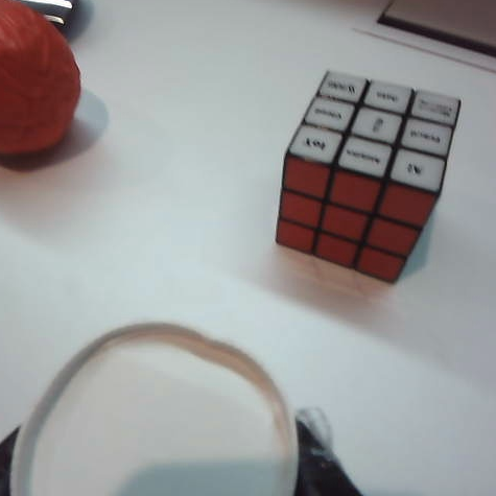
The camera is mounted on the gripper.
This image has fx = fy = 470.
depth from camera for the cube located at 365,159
The cube located at 365,159 has a depth from the camera of 178 millimeters.
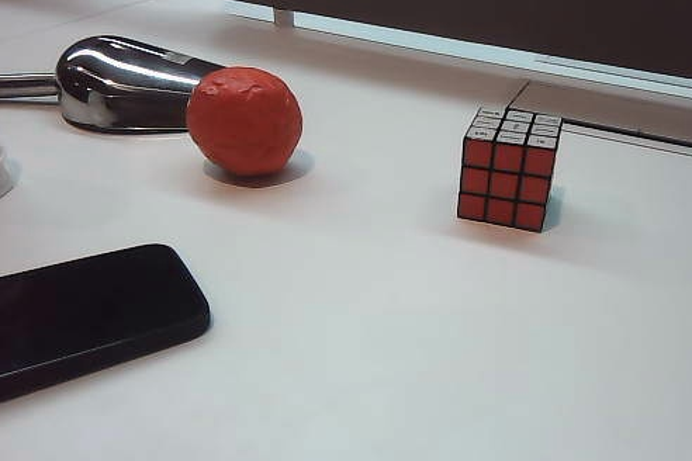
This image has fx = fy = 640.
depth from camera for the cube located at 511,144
The cube located at 511,144 has a depth from the camera of 389 millimeters.
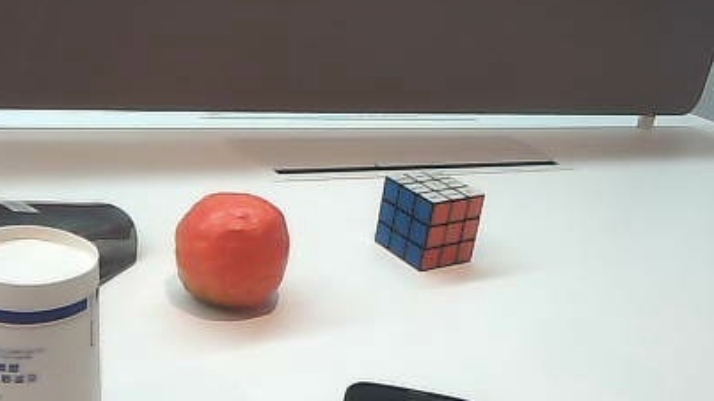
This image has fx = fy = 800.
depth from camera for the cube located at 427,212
The cube located at 427,212 has a depth from the camera of 601 millimeters.
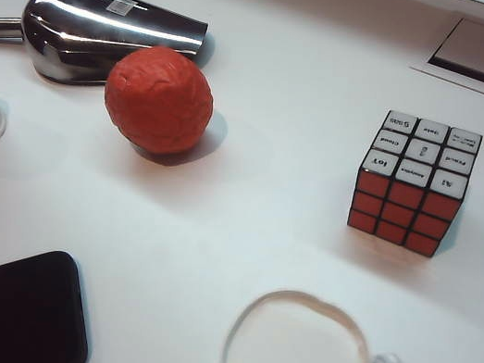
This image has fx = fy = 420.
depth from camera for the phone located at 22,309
The phone located at 22,309 has a depth from the camera of 241 millimeters.
